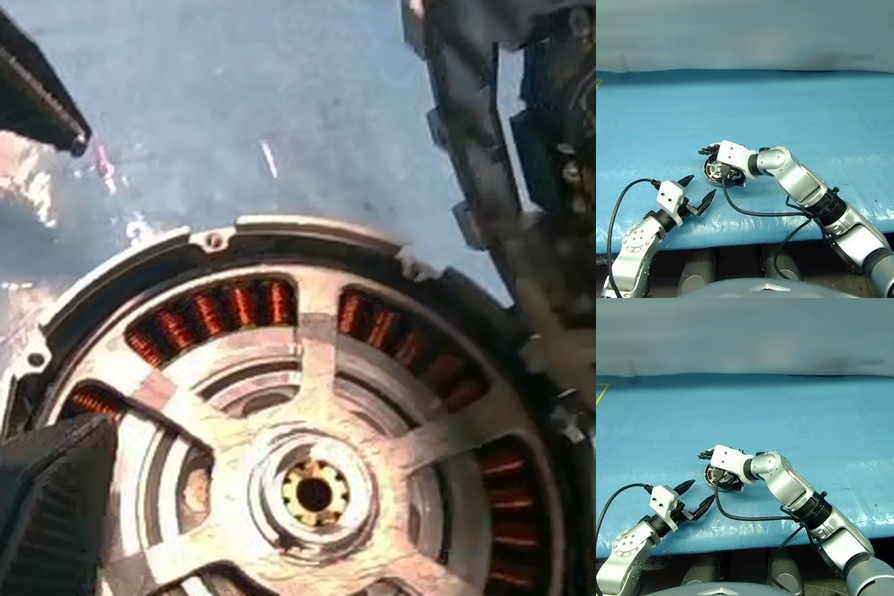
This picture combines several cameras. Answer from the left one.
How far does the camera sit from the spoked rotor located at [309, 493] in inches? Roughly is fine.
5 inches

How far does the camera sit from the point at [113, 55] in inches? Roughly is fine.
8 inches

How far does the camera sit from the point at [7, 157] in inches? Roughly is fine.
7 inches

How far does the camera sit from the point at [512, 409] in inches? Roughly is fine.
5 inches

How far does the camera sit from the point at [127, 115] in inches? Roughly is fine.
7 inches

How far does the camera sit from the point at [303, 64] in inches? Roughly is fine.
8 inches

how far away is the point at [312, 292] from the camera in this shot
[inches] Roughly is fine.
5 inches

